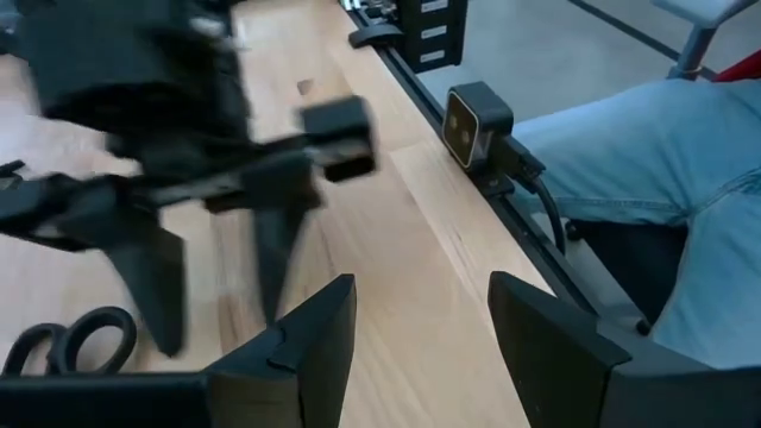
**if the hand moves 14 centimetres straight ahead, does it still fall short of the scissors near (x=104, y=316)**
No.

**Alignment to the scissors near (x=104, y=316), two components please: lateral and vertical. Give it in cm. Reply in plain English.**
The sideways and vertical offset from the gripper's axis to the scissors near (x=104, y=316) is 17.5 centimetres to the left and 7.6 centimetres down.

